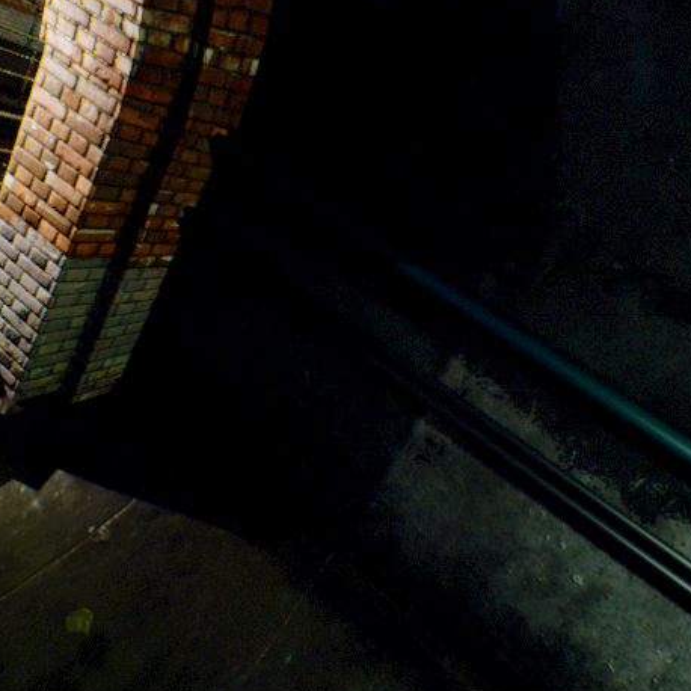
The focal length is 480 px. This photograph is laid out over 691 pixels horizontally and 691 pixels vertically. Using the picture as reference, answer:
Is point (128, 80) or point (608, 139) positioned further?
point (128, 80)

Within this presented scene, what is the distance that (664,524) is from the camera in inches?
96.4

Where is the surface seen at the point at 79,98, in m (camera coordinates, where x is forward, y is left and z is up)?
(2.67, 1.45, 1.37)

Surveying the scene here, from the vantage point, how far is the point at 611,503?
2.54 meters

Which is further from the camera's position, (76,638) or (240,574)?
(240,574)

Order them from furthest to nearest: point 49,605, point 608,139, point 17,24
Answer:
point 17,24 → point 49,605 → point 608,139

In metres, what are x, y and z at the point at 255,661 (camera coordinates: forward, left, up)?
(3.05, 0.50, -1.80)

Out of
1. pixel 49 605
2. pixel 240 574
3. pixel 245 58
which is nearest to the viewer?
pixel 245 58

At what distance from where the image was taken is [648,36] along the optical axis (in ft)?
5.50

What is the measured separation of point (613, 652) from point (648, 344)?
1.74m

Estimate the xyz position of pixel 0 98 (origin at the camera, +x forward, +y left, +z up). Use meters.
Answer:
(9.39, 6.53, 4.77)

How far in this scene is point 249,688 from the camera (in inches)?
117

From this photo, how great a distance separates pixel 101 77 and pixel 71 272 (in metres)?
1.13

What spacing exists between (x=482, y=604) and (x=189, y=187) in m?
3.13

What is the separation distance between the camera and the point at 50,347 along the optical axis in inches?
129

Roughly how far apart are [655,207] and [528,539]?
1.91 meters

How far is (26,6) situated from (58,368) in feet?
37.6

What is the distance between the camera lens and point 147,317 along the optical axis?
3.60m

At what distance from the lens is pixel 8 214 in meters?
3.07

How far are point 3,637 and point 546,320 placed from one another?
3197 millimetres

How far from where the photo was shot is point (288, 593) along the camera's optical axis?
3293mm

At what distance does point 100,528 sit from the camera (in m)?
3.31
